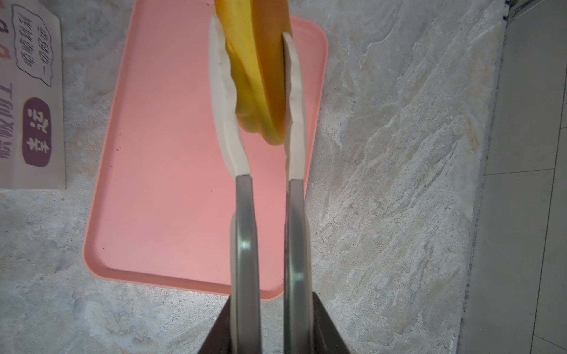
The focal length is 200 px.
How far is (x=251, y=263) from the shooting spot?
0.078 meters

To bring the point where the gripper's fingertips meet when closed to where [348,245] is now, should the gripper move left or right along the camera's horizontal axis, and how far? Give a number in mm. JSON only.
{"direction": "right", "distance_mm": 117}

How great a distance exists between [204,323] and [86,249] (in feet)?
0.575

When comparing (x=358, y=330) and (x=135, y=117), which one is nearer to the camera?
(x=135, y=117)

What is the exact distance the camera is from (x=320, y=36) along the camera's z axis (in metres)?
0.299

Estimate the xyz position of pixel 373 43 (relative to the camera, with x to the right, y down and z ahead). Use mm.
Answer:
(160, -222, 319)

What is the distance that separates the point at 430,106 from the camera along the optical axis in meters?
0.329

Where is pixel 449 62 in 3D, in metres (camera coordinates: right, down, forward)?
(0.296, -0.203, 0.336)

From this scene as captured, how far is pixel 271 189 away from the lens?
288 mm

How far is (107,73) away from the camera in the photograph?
268 mm

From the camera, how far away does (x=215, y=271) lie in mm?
276

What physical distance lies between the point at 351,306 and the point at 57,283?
1.324ft

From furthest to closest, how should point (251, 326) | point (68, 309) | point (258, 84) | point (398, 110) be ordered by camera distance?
1. point (398, 110)
2. point (68, 309)
3. point (258, 84)
4. point (251, 326)

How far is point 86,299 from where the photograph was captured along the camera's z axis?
25.8 cm

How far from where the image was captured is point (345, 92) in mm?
310

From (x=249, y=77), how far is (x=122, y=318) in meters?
0.325

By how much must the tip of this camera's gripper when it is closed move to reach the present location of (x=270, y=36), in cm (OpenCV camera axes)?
(0.0, -12.5, 0.8)

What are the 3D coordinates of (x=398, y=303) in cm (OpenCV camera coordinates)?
(19.8, 16.5, 31.4)

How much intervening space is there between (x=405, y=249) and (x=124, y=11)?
0.523 metres

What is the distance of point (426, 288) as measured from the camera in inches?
12.63

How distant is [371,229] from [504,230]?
0.254 m

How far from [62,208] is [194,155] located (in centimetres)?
17.7

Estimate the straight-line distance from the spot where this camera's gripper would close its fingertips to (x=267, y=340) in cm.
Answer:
24.2

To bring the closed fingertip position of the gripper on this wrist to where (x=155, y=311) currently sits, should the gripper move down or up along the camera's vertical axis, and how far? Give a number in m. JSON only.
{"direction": "down", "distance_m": 0.100}

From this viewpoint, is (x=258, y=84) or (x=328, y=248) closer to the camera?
(x=258, y=84)

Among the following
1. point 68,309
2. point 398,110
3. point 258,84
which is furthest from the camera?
point 398,110

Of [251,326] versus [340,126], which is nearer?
[251,326]
